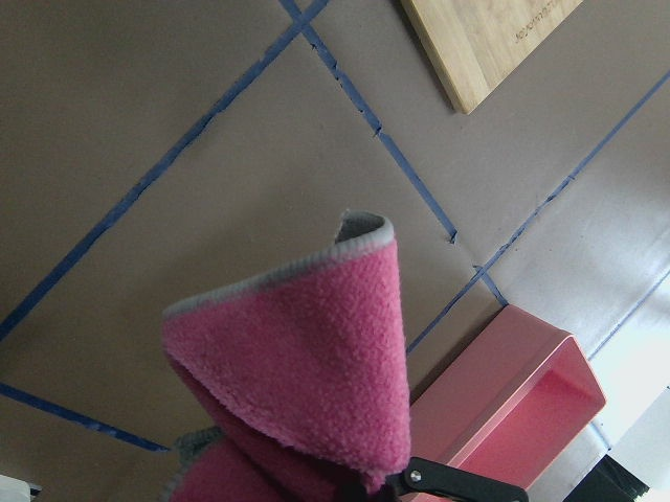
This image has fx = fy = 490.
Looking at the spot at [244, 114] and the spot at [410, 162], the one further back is the spot at [410, 162].
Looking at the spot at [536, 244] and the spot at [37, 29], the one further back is the spot at [536, 244].
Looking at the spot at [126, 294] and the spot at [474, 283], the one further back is the spot at [474, 283].
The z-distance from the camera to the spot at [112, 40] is 0.343 meters.
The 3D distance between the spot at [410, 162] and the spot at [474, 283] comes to 0.218 meters.
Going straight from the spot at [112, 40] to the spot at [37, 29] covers 0.046 meters.
